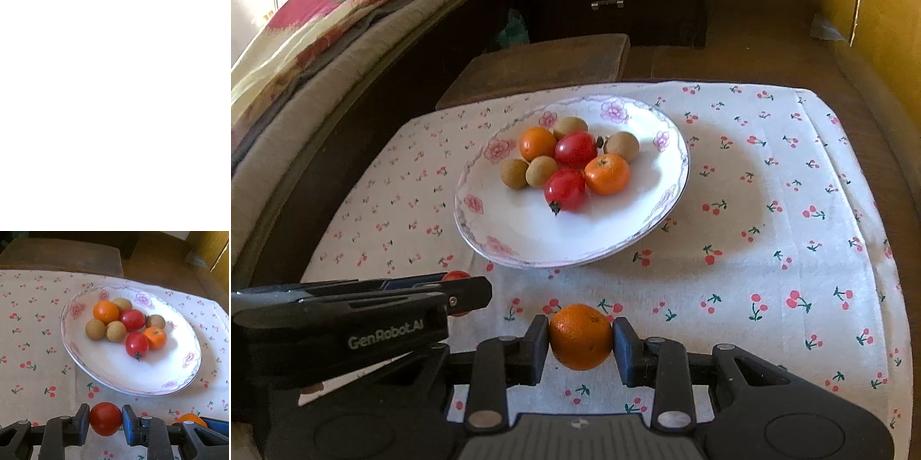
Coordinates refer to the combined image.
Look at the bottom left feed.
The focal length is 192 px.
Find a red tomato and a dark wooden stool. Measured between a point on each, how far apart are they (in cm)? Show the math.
Red tomato: at (106, 418), depth ≈ 14.0 cm
Dark wooden stool: at (58, 257), depth ≈ 34.5 cm
Offset in the image plane ≈ 28.3 cm
Depth offset = 34.5 − 14.0 = 20.5 cm
Distance = √(offset in the image plane² + depth offset²) = √(28.3² + 20.5²) = 34.9 cm
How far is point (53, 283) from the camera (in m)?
0.30
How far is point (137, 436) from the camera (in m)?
0.10
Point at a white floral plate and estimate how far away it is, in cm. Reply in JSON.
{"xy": [159, 381], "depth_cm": 22.4}
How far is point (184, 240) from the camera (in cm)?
110.2
